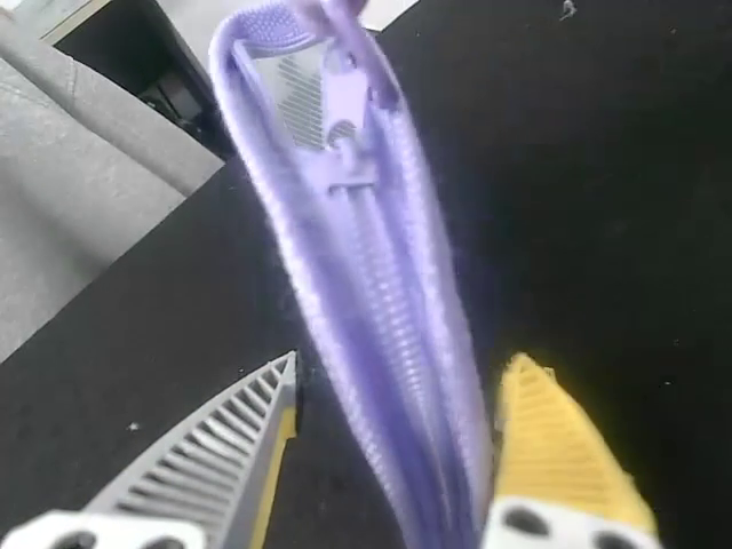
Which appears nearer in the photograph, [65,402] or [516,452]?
[516,452]

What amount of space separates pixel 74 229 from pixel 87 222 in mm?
15

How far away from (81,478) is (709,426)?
1.324ft

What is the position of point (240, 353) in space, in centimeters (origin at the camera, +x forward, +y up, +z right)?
(38.9, -6.4, -8.4)

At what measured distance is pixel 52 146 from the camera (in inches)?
21.90

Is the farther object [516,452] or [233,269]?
[233,269]

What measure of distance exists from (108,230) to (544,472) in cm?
62.0

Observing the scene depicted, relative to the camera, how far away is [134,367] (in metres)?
0.44

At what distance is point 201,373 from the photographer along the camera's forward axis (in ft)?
1.30

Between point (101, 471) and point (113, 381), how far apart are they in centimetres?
8.0

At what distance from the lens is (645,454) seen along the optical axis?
0.23 m

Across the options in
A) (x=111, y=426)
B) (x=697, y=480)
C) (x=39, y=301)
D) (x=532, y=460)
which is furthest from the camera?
(x=39, y=301)

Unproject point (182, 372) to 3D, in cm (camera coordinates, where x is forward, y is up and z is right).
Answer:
(40.8, -8.2, -13.4)

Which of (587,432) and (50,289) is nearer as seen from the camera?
(587,432)

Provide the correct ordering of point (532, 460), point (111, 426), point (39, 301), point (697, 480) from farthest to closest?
point (39, 301), point (111, 426), point (697, 480), point (532, 460)

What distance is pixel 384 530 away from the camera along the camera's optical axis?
263 mm

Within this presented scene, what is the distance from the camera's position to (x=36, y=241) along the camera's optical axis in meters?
0.57

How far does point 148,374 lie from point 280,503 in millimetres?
185

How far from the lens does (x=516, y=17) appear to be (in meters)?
0.47

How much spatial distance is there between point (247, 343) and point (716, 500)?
29.4 cm

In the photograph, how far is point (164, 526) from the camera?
0.245ft

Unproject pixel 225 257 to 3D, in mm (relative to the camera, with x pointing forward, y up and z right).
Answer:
(469, 9, -115)

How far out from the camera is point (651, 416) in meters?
0.24
